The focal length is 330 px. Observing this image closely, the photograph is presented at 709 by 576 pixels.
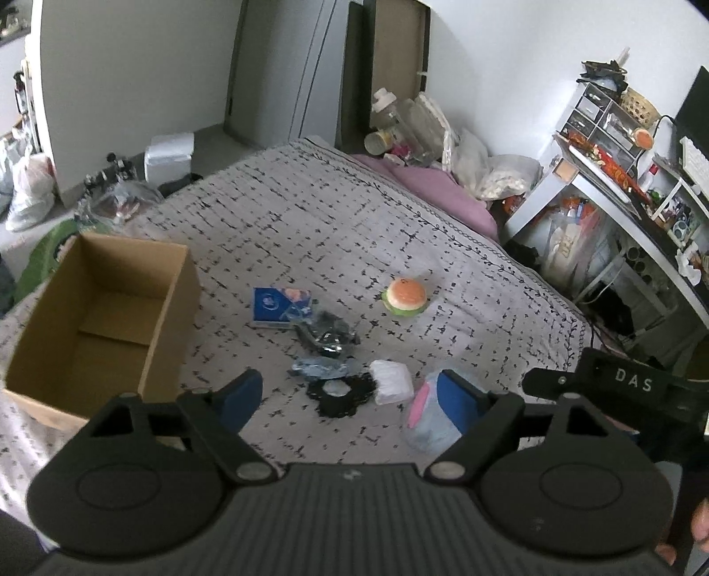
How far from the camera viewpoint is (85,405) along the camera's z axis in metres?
0.25

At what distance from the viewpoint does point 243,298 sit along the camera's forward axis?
15.55 inches

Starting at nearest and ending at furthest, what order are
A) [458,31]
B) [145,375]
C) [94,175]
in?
1. [145,375]
2. [458,31]
3. [94,175]

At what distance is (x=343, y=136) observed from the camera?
0.74m

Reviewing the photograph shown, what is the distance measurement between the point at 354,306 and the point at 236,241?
193mm

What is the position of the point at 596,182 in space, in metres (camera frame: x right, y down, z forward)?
(0.443, -0.204, 0.447)

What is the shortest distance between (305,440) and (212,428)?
0.820 feet

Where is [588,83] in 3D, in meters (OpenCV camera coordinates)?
(0.597, -0.531, 0.534)

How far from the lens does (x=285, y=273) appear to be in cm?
43.6

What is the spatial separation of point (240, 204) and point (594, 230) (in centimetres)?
88.5

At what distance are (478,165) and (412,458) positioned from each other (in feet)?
2.30

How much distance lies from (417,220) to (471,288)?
0.16m

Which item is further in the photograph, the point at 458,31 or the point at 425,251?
the point at 458,31

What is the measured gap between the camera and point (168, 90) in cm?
104.7

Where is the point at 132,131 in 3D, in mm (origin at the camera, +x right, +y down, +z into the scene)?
(-914, -687, 1031)

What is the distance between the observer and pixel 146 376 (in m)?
0.21

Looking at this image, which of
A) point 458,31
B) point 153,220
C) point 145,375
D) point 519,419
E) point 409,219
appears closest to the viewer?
point 519,419

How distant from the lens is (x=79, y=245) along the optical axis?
27.9 centimetres

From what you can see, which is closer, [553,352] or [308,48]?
[553,352]

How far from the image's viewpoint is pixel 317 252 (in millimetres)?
474

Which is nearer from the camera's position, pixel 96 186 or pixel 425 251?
pixel 425 251

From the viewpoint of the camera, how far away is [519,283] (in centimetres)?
53.2

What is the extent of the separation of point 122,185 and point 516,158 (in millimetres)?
1233
